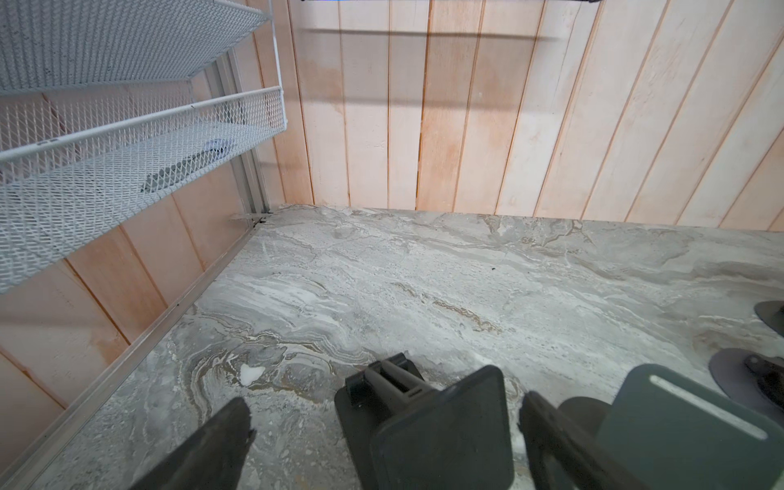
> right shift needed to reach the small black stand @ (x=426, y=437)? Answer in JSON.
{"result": true}
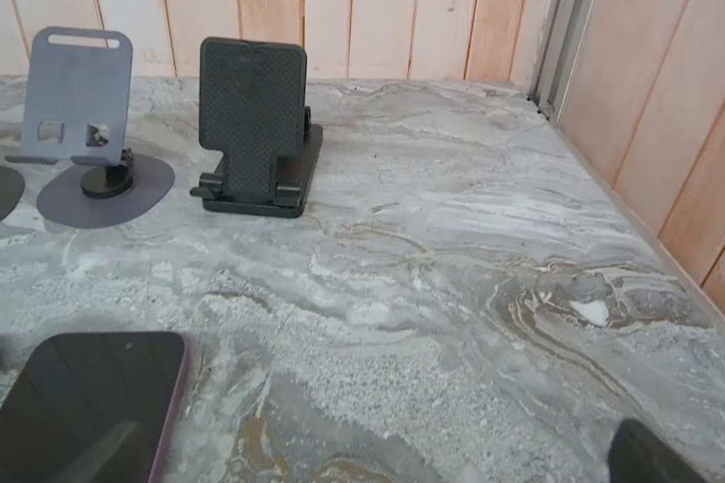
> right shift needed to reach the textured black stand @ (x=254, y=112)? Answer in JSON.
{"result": false}
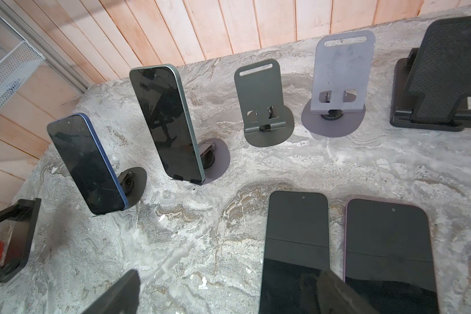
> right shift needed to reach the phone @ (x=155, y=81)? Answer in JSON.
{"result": false}
